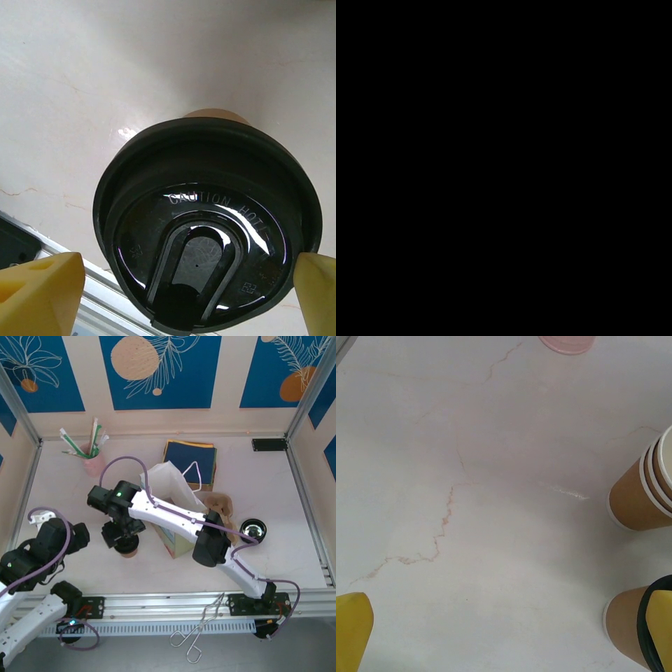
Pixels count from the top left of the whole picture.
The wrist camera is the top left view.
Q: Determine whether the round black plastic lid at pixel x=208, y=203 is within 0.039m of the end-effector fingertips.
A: yes
